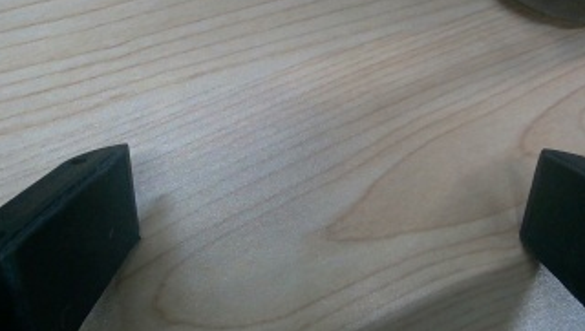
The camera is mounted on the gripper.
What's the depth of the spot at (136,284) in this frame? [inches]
It's 3.8 inches away.
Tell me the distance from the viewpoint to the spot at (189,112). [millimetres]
Around 113 millimetres.
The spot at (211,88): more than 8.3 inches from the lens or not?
Nope.
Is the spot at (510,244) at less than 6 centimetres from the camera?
Nope.
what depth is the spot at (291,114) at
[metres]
Looks like 0.113 metres.
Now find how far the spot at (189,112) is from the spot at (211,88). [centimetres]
It comes to 1.0 centimetres.
